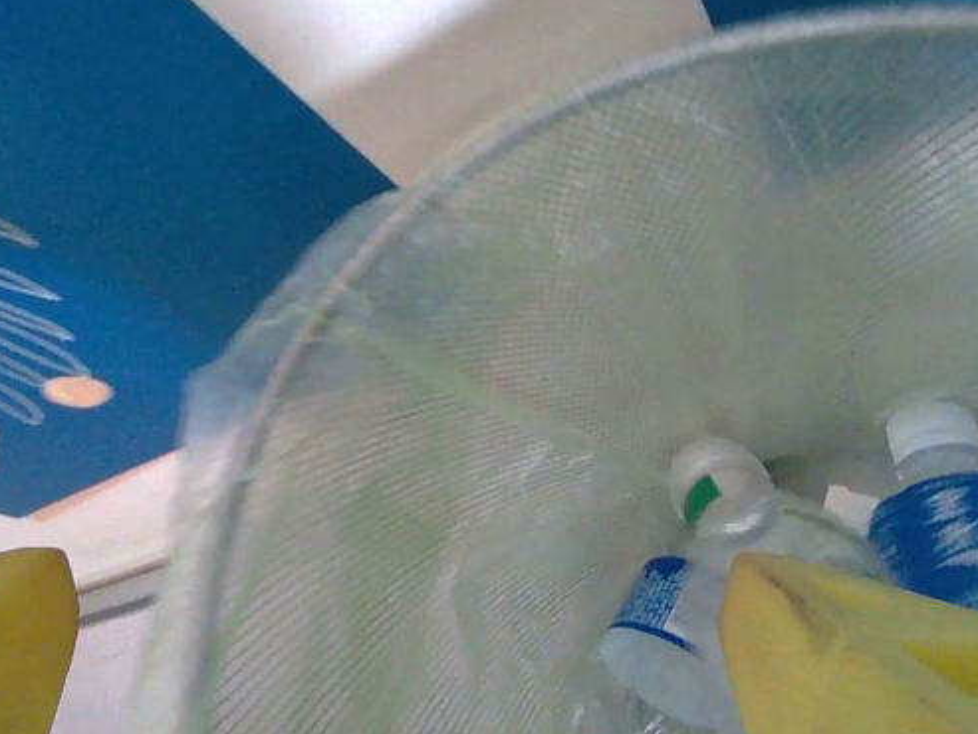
approach-axis distance from the gripper tips to the white-capped bottle at (949, 536) (m):
0.116
fingertips to the white cap at (917, 427) (m):
0.267
the white-capped bottle at (949, 536) lateral side vs the fingertips:
right
